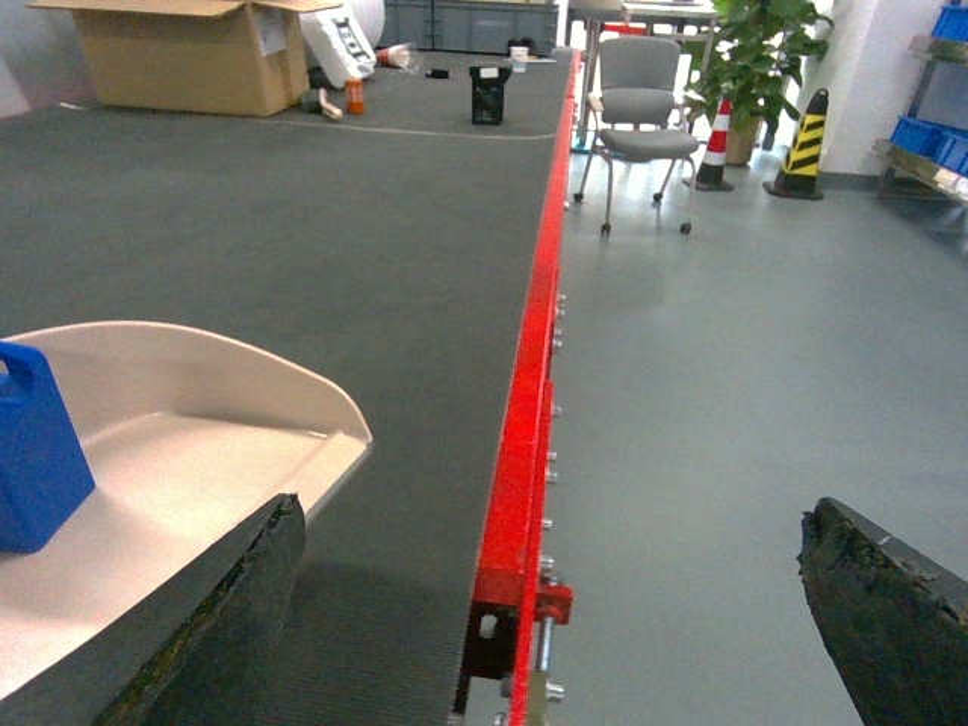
how far ahead of the gripper tips is the tray near [180, 439] along its axis
Give it in cm. Round it.
About 19 centimetres

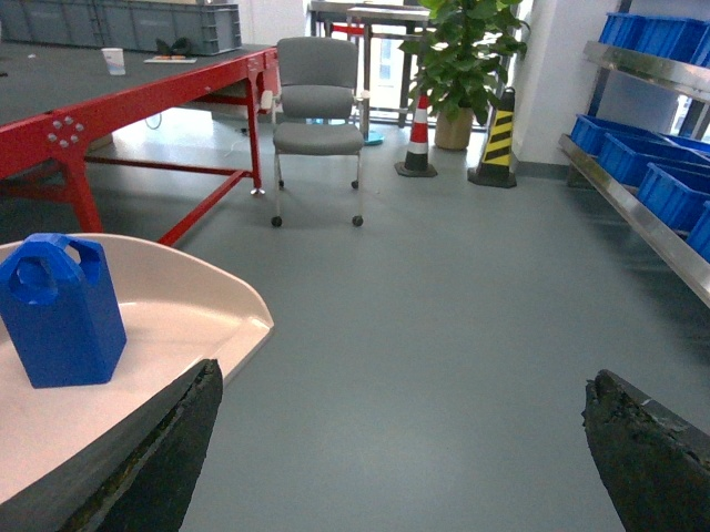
how far ahead of the gripper tips is the tray near [190, 311] along its axis
Give it in cm. Round it.
About 20 centimetres

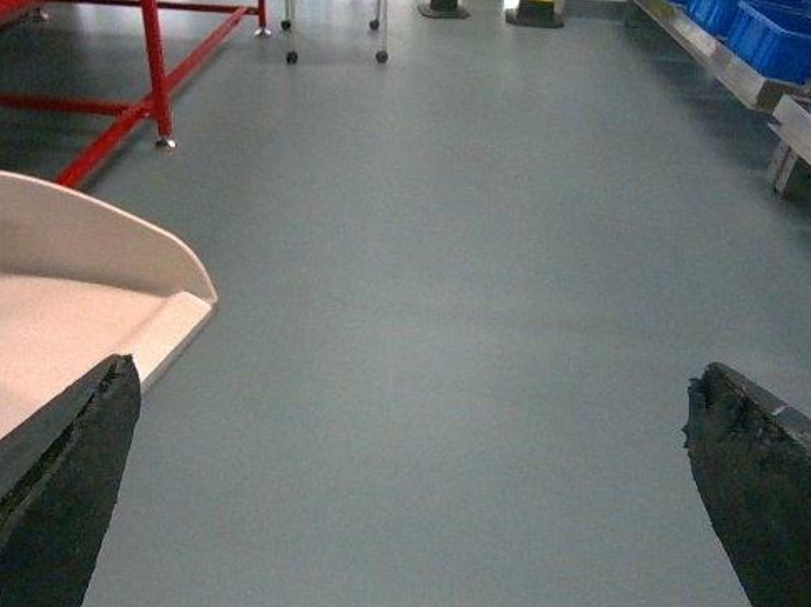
how far ahead of the gripper tips is the tray near [57, 295] along its axis
Give it in cm. Round it.
About 18 centimetres

